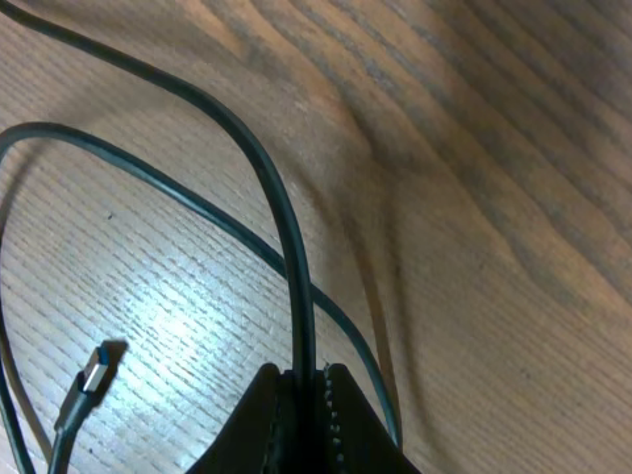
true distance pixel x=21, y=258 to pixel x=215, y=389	0.093 m.
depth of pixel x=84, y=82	0.160 m.
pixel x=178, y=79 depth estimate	0.160 m.
